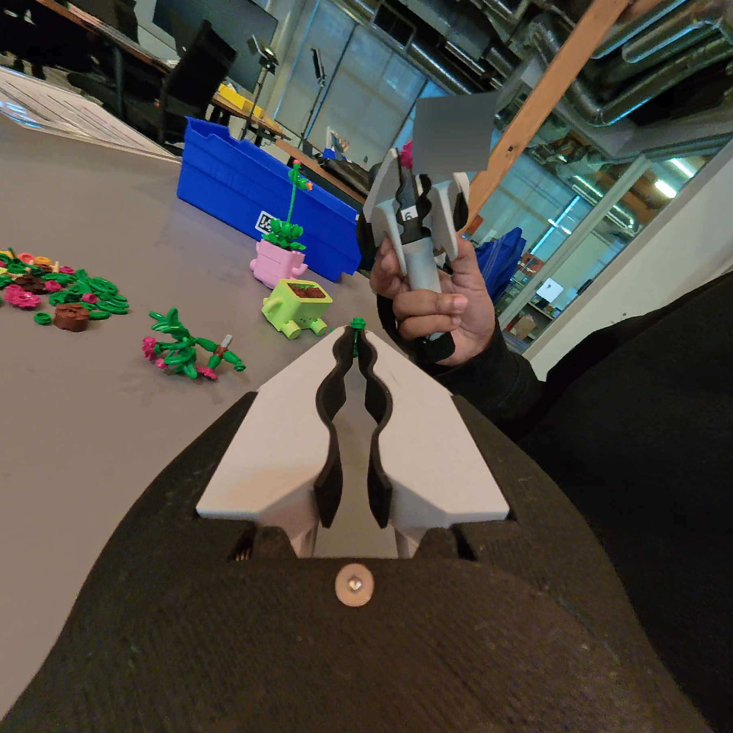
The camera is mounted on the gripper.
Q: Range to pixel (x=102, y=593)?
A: Approx. 5.2 centimeters.
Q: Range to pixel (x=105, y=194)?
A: Approx. 35.3 centimeters.
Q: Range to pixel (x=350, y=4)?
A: Approx. 483.8 centimeters.
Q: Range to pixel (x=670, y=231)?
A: Approx. 247.7 centimeters.
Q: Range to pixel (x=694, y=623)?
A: Approx. 16.9 centimeters.
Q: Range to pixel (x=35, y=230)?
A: Approx. 24.6 centimeters.
